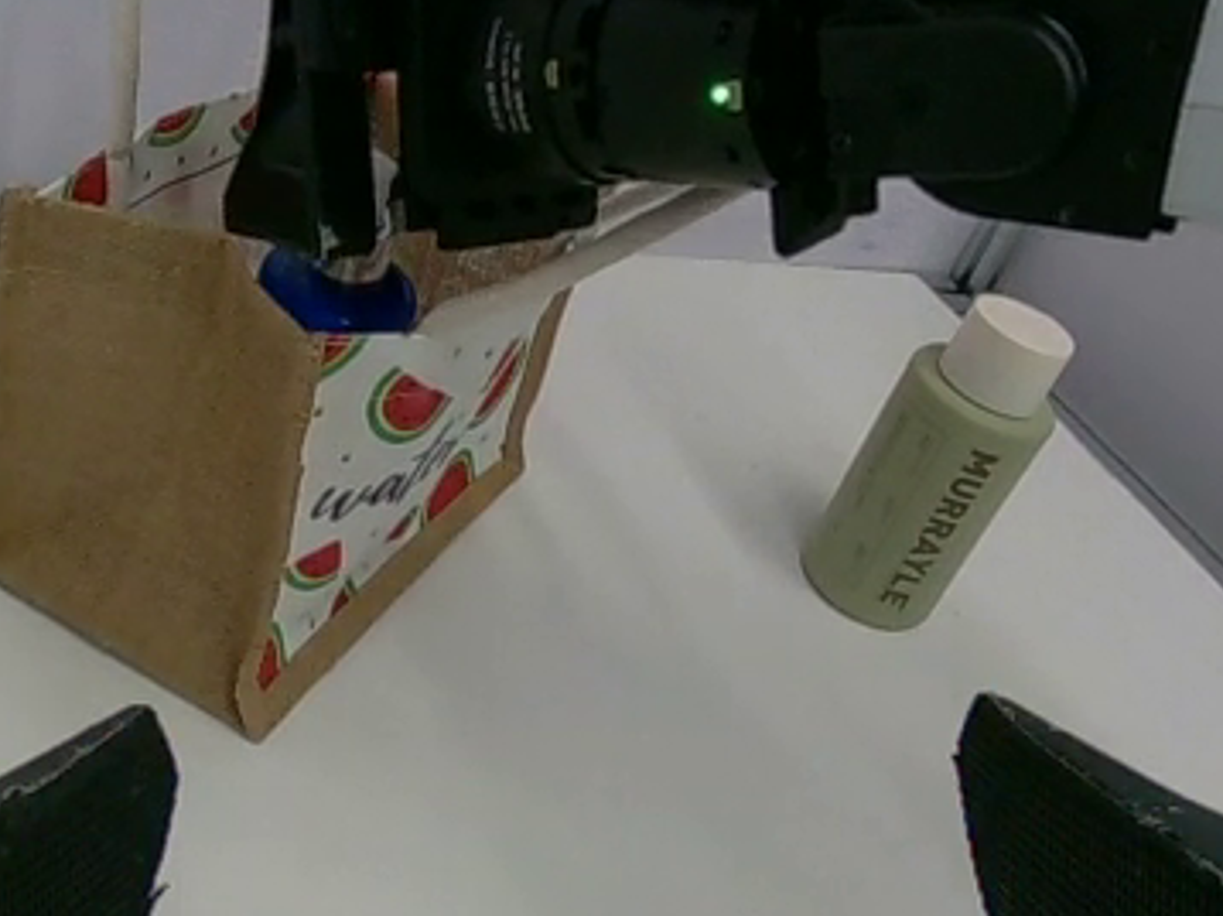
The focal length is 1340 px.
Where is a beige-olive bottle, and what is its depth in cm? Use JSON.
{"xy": [965, 422], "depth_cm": 56.2}
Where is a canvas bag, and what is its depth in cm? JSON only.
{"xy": [213, 483], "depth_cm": 43.3}
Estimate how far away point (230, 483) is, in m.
0.430
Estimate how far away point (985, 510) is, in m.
0.590
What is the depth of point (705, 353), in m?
0.784
